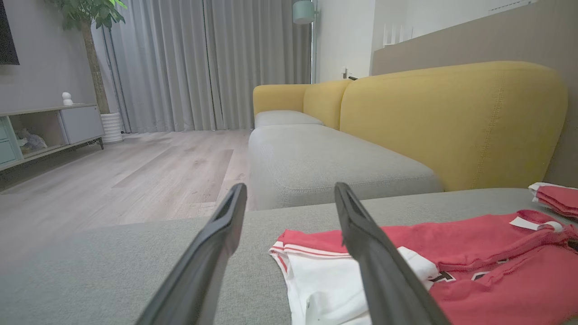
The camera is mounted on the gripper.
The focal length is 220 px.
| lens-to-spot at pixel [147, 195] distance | 4.3 feet |
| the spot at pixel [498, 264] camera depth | 0.7 feet |
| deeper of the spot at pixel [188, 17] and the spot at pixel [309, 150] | the spot at pixel [188, 17] |
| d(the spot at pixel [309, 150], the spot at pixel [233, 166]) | 3.6 feet |
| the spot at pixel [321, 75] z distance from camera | 9.6 feet |
